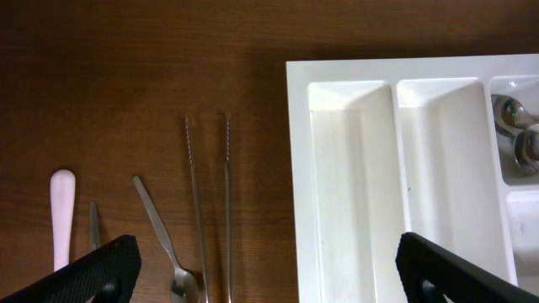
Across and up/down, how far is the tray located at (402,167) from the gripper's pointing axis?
right by 111 mm, down by 39 mm

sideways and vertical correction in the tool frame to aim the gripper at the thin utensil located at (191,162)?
left by 78 mm, down by 57 mm

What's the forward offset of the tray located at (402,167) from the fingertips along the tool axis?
129 mm

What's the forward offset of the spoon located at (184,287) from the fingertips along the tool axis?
103 mm

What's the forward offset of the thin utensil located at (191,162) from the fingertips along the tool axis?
169 mm

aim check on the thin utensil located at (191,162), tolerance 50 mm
no

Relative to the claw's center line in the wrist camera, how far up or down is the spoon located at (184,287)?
down by 155 mm

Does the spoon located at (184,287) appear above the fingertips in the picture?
no

